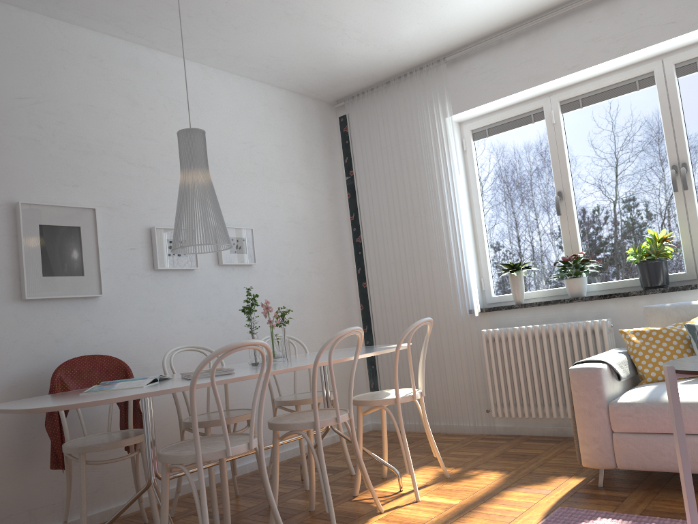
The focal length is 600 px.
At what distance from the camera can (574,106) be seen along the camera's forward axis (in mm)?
4343

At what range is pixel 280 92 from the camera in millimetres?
4954

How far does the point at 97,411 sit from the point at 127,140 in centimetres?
167

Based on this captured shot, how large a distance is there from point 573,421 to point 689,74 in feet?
7.89

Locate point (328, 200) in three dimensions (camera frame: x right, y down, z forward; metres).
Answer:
(-0.18, -0.62, 5.23)

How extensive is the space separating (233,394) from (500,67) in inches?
120

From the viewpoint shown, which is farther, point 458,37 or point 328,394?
point 458,37

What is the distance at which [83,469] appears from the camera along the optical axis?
2.79m

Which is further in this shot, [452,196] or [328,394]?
[452,196]

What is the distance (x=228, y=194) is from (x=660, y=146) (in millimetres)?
2976

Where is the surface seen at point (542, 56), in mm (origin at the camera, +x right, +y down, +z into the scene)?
(1361, -1511, 4241)

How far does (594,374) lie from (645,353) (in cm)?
45

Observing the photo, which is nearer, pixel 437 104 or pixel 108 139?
pixel 108 139

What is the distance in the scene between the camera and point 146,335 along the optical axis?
3.73 metres

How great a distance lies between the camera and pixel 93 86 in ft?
12.1

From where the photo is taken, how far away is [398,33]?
4.23 metres

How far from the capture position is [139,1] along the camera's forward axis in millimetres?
3476

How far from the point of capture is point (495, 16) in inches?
163

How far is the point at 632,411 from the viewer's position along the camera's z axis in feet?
9.22

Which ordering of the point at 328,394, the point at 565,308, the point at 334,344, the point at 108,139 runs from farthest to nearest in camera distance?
1. the point at 565,308
2. the point at 108,139
3. the point at 328,394
4. the point at 334,344

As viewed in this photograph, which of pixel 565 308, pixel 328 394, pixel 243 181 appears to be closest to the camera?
pixel 328 394

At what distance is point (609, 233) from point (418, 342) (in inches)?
64.0

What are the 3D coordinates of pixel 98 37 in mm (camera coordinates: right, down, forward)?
(-1559, -1459, 3760)
